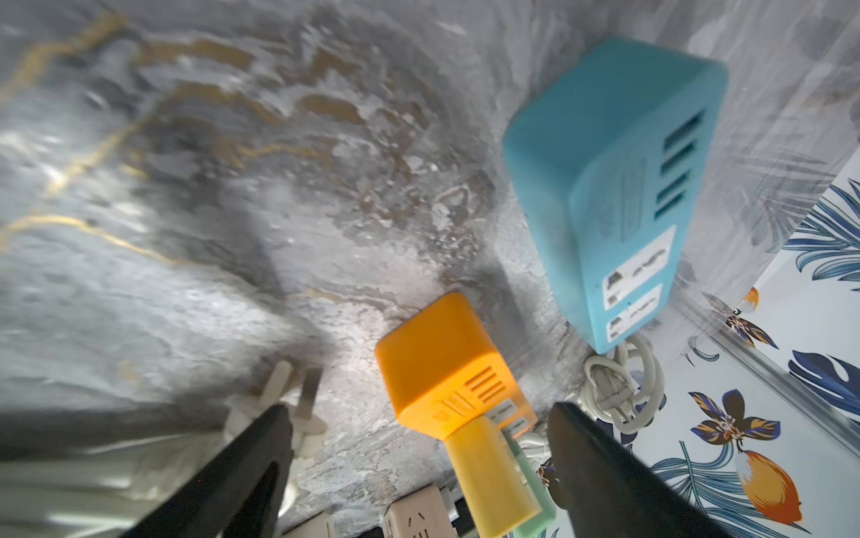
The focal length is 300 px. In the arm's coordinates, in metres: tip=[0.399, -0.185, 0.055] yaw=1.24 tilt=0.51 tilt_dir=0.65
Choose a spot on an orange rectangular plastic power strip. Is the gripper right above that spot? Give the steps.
Orange rectangular plastic power strip: at (433, 355)
Spot straight below the gripper: (378, 315)
Error right in the picture ≈ 0.015 m
Error up in the picture ≈ -0.011 m
Picture right, in the arm's axes = (cos(yaw), sin(yaw)) = (cos(1.24), sin(1.24)) = (0.325, 0.946)
Picture up, in the arm's axes = (-sin(yaw), cos(yaw)) = (-0.946, 0.325)
Move = error right × picture right + error up × picture up = 0.015 × (0.325, 0.946) + (-0.011) × (-0.946, 0.325) = (0.015, 0.011) m
Target = tip + move = (0.399, -0.185) + (0.015, 0.011) = (0.414, -0.174) m
Distance to move = √(0.015² + 0.011²) = 0.019 m
Lined up (within 0.02 m)? 0.019 < 0.02, so yes
